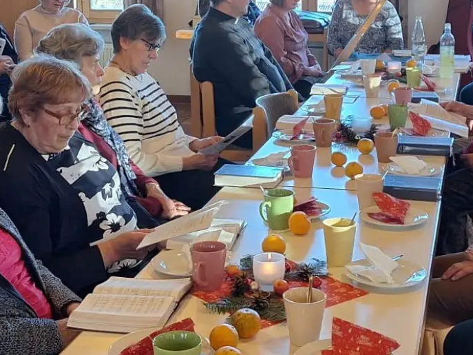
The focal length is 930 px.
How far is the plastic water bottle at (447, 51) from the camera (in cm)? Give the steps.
Edge pixels: (447, 23), (446, 78)
Physical size: about 32.3 cm
Size in the image = sqrt((447 - 446)^2 + (78 - 23)^2) = 55 px
Depth = focal length * physical size / size in the image = 930 * 32.3 / 55 = 546.2 cm
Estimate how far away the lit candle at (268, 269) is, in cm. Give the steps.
Edge pixels: (268, 252), (268, 291)
Physical size: about 8.6 cm
Size in the image = 291 - 252 = 39 px
Depth = focal length * physical size / size in the image = 930 * 8.6 / 39 = 205.1 cm
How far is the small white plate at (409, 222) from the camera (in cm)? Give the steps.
Edge pixels: (361, 219), (429, 217)
Physical size: about 18.4 cm
Size in the image = sqrt((429 - 361)^2 + (219 - 217)^2) = 68 px
Depth = focal length * physical size / size in the image = 930 * 18.4 / 68 = 251.6 cm
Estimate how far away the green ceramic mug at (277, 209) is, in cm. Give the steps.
Edge pixels: (277, 187), (277, 230)
Physical size: about 11.5 cm
Size in the image = 230 - 187 = 43 px
Depth = focal length * physical size / size in the image = 930 * 11.5 / 43 = 248.7 cm
